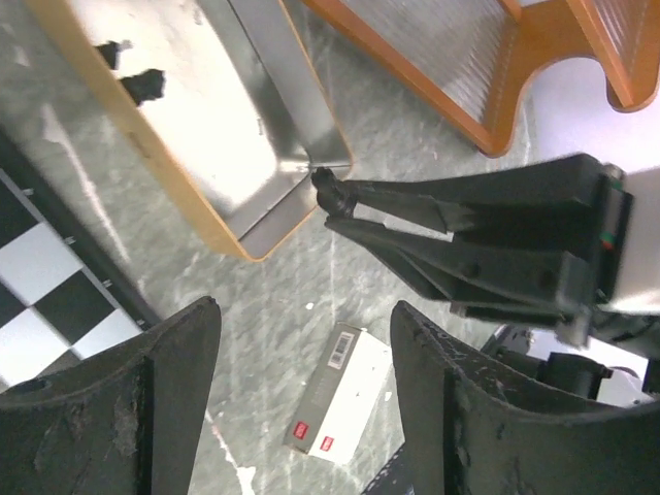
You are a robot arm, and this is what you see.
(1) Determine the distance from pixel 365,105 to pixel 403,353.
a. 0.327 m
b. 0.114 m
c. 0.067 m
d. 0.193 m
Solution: a.
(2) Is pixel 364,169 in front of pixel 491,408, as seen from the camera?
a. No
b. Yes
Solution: a.
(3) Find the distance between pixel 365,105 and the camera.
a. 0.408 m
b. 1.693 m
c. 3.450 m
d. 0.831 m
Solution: a.
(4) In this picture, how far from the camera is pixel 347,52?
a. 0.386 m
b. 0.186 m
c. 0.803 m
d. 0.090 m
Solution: a.
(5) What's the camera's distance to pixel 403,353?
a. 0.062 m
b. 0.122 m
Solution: b.
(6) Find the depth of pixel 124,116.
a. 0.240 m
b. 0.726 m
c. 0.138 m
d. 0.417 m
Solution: a.
